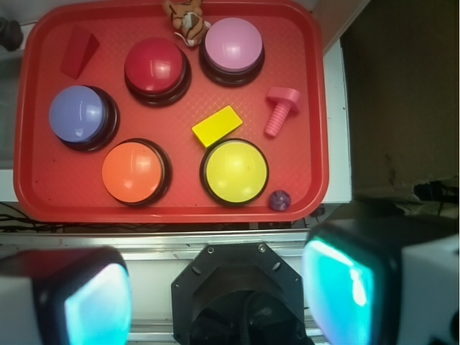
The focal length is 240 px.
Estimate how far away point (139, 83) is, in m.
0.287
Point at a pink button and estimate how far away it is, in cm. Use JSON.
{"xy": [232, 47], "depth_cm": 28.9}
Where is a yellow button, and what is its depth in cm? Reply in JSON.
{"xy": [235, 171], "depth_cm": 27.9}
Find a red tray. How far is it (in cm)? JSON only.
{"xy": [43, 193], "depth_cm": 30.0}
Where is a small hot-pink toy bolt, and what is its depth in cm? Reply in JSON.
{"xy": [279, 109], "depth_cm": 29.5}
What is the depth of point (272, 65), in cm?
32.3
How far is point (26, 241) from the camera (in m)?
0.298
